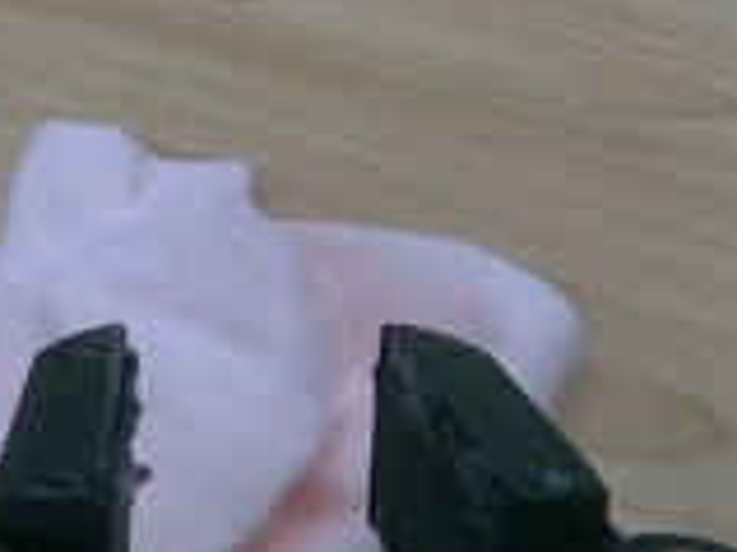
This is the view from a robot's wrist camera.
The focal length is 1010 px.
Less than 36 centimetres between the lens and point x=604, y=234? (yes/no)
Yes
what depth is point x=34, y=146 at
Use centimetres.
17.4
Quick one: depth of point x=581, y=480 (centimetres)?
7.5
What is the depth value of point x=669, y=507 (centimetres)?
15.5
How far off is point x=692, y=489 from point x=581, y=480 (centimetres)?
8.9
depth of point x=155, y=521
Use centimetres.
12.8
